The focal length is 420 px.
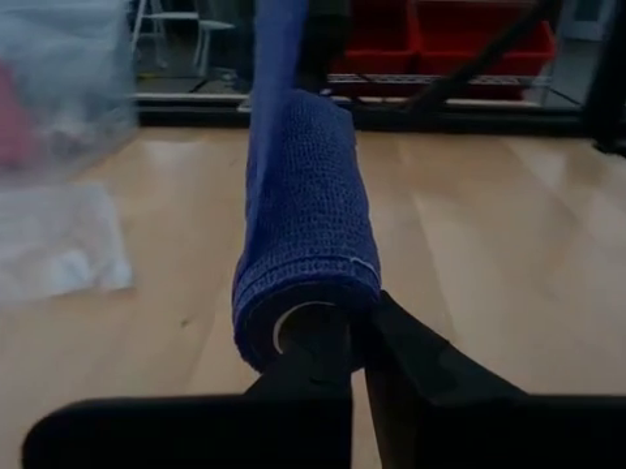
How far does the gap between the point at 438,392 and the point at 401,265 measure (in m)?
0.22

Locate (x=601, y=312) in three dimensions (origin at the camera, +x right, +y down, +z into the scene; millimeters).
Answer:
(165, 44, 235)

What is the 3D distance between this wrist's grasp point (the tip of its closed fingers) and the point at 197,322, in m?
0.14

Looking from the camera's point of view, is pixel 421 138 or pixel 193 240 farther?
pixel 421 138

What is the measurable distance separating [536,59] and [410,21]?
516mm

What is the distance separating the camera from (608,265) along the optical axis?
0.28 m

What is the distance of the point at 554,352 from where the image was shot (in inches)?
8.22

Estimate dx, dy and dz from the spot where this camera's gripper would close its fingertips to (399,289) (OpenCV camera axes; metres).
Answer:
(0.040, 0.013, 0.143)

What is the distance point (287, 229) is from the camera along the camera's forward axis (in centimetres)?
10.6

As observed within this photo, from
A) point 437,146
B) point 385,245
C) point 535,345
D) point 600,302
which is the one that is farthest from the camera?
point 437,146

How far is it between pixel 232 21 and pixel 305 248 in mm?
3311

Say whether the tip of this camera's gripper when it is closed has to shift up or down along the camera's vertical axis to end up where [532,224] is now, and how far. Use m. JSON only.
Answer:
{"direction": "up", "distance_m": 0.028}

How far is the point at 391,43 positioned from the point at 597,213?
1602 mm

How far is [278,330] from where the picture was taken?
0.10m

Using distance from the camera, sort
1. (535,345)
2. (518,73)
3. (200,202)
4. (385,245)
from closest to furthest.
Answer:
(535,345) → (385,245) → (200,202) → (518,73)

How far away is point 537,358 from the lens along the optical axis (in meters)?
0.20

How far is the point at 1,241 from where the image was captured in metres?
0.29

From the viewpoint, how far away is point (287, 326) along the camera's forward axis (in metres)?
0.10

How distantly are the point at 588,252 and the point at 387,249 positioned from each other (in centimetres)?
14.1

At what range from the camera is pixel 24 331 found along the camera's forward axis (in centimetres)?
22.1

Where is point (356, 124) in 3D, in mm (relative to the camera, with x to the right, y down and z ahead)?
(54, -135, 516)

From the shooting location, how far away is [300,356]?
0.07 m

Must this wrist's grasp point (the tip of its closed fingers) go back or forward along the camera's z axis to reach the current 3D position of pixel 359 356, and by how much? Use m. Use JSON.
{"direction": "back", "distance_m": 0.021}

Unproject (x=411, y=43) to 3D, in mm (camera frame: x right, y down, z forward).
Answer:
(391, -758, 1663)

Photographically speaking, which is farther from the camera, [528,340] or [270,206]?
[528,340]

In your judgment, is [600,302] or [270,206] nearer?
[270,206]
